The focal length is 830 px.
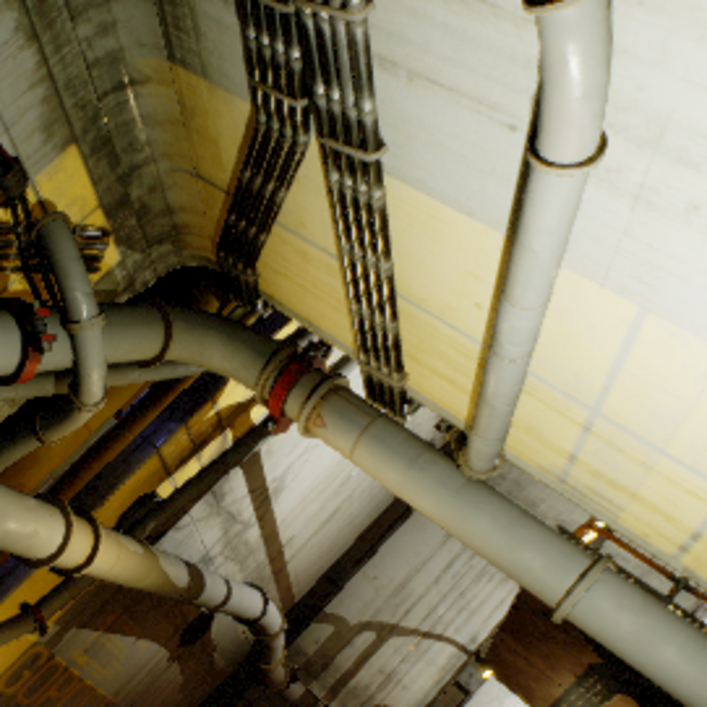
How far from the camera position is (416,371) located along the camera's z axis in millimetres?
6741

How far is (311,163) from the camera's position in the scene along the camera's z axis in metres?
5.76

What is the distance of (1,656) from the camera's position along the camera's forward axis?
9.04 metres

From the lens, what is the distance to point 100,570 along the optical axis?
290 inches

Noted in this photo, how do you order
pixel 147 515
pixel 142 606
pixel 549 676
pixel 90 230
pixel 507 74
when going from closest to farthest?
1. pixel 507 74
2. pixel 90 230
3. pixel 147 515
4. pixel 142 606
5. pixel 549 676

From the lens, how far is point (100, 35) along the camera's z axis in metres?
5.87

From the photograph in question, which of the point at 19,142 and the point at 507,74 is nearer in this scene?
the point at 507,74

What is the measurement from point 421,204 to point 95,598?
737 centimetres

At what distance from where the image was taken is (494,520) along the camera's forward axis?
6.68 meters

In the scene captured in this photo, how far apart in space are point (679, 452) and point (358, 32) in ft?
9.76

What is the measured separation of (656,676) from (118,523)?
5981 mm

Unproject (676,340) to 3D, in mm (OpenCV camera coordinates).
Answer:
(1564, -13, 4758)

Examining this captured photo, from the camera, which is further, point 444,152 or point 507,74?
point 444,152

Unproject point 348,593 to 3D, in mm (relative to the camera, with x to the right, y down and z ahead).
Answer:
(-172, 5341, 18250)

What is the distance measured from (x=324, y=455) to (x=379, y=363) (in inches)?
301

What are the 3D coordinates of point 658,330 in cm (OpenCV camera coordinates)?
(149, -7, 479)

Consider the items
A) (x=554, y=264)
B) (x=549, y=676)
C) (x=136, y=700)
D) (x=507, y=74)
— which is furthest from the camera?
(x=136, y=700)

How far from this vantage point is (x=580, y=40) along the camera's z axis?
3631mm

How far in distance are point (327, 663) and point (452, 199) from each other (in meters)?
14.4

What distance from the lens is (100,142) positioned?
6.40 meters

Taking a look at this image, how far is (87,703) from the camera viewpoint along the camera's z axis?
1184 centimetres

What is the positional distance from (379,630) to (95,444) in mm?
10771
